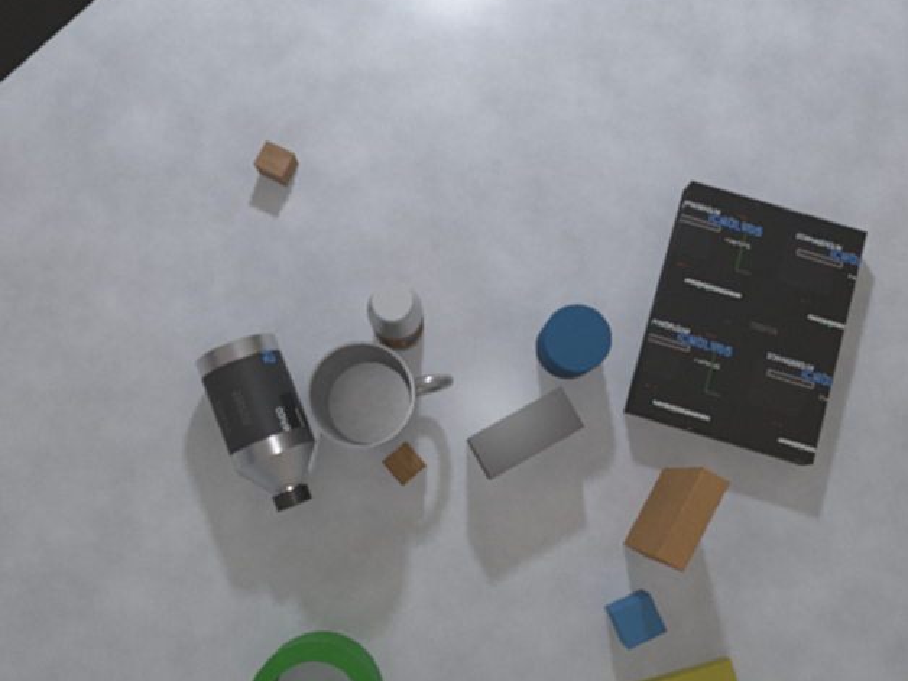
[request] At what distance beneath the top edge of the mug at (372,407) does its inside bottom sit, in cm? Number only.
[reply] 8.8
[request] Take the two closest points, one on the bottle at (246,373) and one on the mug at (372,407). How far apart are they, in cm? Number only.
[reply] 1.2
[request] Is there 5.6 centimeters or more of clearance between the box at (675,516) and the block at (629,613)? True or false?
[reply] false
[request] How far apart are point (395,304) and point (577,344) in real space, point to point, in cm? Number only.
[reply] 16.0
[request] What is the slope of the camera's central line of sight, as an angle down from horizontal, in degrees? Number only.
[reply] 82
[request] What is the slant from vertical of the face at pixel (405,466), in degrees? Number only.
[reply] 90
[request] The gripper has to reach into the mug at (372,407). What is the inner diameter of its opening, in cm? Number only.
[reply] 7.8
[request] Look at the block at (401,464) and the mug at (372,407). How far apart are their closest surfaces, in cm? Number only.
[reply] 0.8
